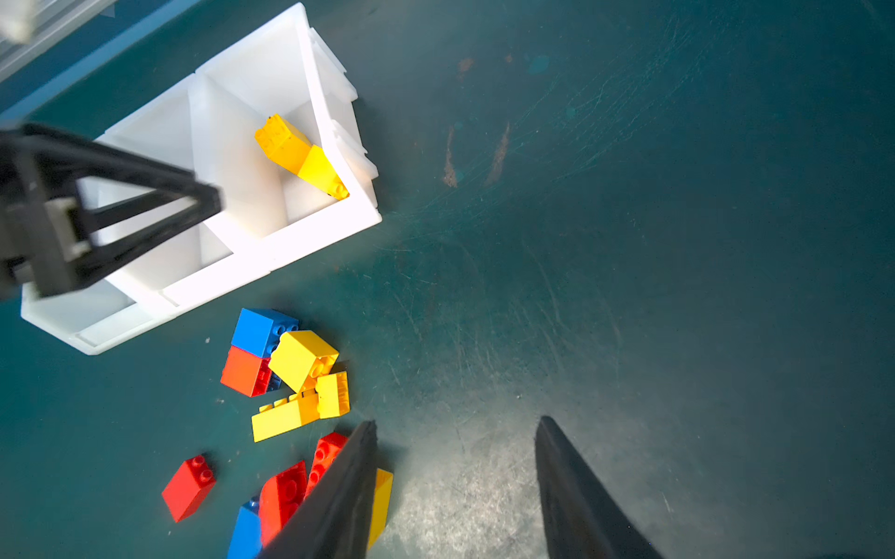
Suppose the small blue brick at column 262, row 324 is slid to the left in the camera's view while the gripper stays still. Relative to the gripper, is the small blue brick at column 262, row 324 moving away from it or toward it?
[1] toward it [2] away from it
[2]
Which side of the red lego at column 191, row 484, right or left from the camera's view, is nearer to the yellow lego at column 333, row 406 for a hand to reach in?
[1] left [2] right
[2]
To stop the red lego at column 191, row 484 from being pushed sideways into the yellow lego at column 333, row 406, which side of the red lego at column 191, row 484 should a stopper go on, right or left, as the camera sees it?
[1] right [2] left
[1]
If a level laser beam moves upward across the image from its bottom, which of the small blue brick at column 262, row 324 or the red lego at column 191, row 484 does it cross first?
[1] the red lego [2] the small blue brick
[1]
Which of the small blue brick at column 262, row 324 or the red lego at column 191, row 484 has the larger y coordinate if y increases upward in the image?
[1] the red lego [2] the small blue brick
[2]
